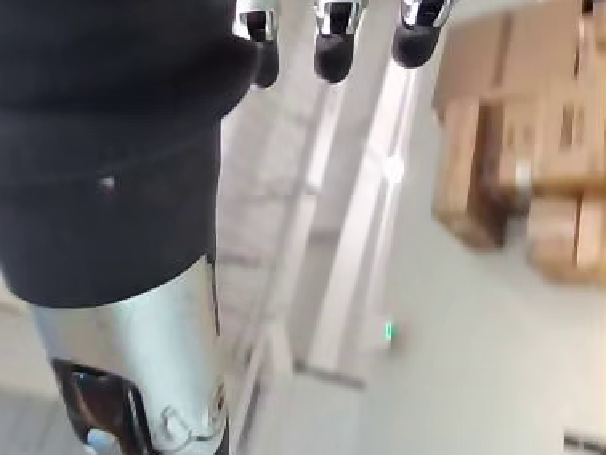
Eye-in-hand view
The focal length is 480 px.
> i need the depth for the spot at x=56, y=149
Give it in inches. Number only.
2.0
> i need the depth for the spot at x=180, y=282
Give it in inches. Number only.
2.6
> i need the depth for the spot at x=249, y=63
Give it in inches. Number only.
2.4
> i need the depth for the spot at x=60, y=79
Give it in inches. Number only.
1.9
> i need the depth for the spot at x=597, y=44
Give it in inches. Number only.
49.1
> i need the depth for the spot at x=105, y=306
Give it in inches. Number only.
2.3
